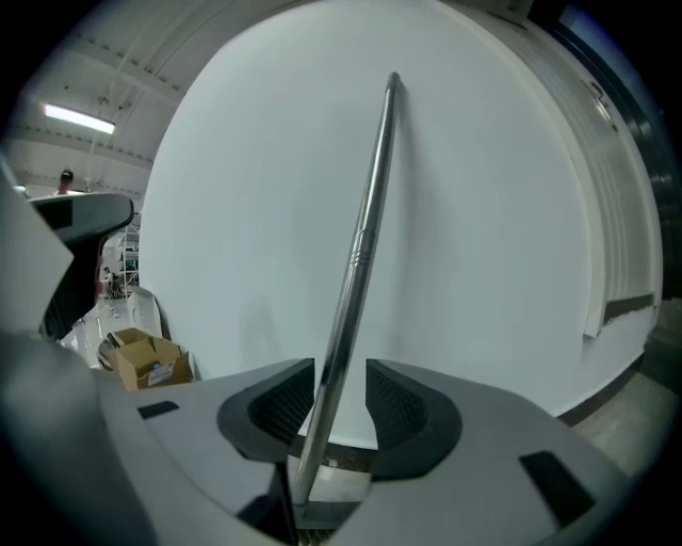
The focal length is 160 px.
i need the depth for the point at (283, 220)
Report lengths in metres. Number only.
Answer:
0.230
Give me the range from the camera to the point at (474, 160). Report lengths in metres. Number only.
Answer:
0.161
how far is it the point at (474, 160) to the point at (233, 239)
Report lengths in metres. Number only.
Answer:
0.407
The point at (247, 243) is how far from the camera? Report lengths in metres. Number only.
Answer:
0.248
